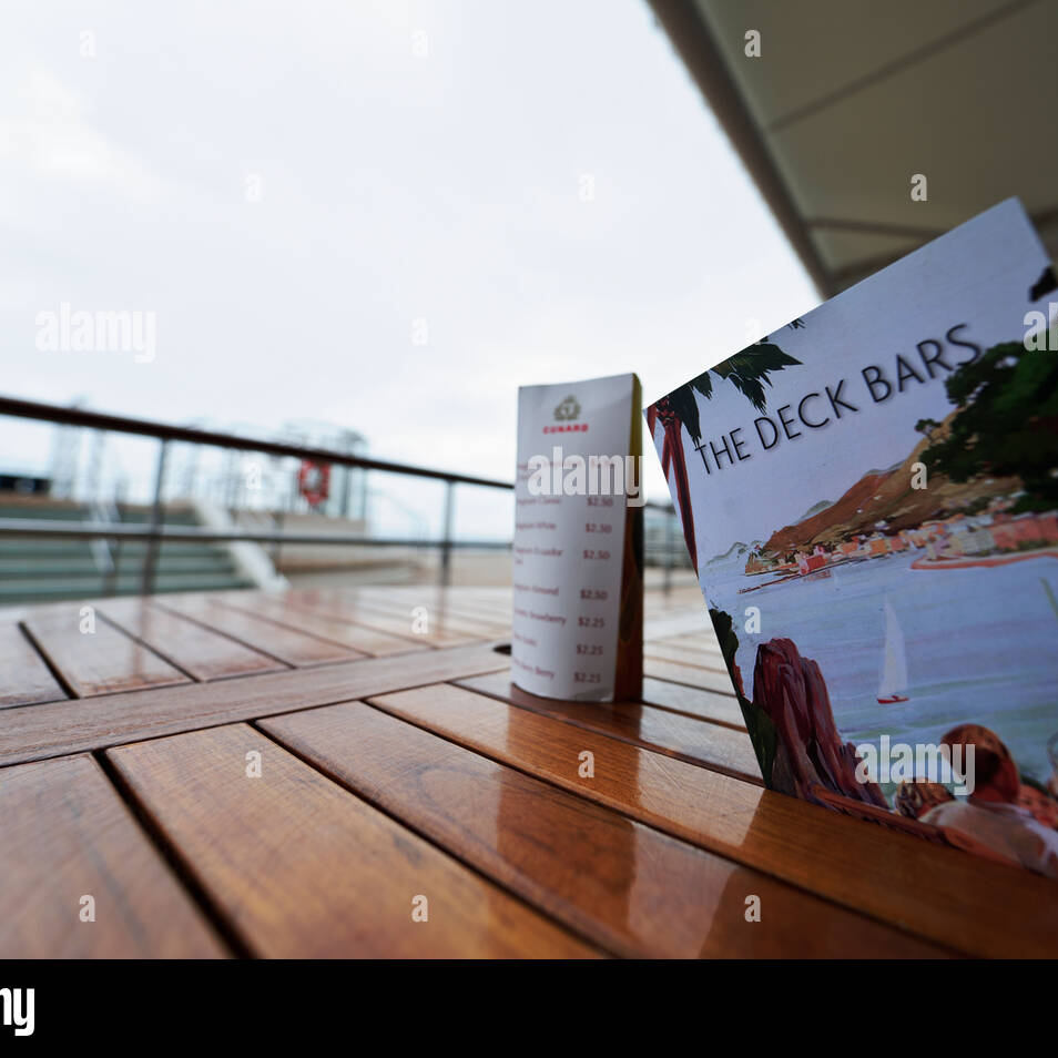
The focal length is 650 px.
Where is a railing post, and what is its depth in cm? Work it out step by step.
Pixel: (155, 520)
Opposite edges: (146, 594), (164, 437)
Apparent size = √((164 − 146)² + (594 − 437)²) = 158 px
Actual size ≈ 65.0 cm
Depth = focal length × actual size ÷ apparent size = 650 × 65.0 ÷ 158 = 267.4 cm
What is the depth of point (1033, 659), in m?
0.597
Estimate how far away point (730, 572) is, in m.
0.819
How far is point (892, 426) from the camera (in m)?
0.656
